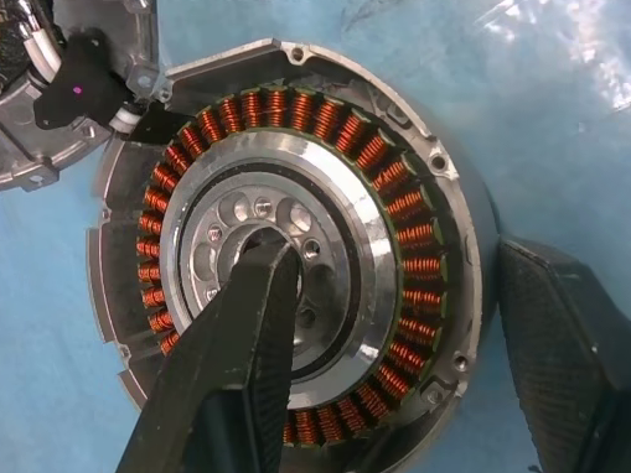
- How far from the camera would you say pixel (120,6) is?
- It's about 3.6 in away.
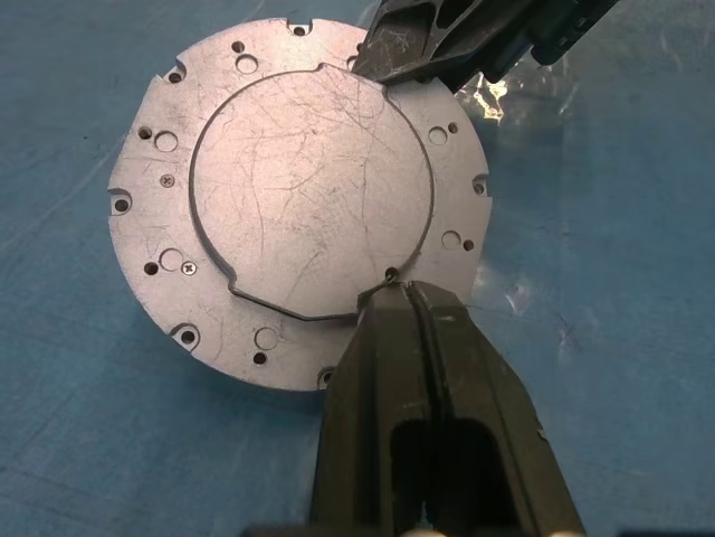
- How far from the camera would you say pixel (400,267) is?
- It's about 4.1 in away.
